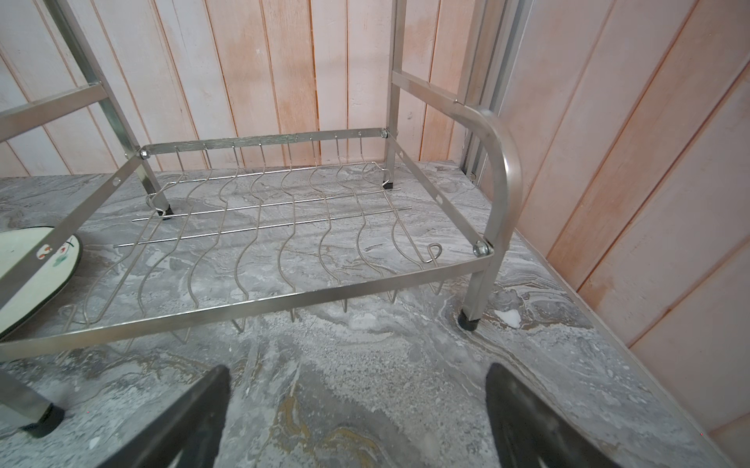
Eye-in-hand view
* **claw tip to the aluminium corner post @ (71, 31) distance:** 0.36 m.
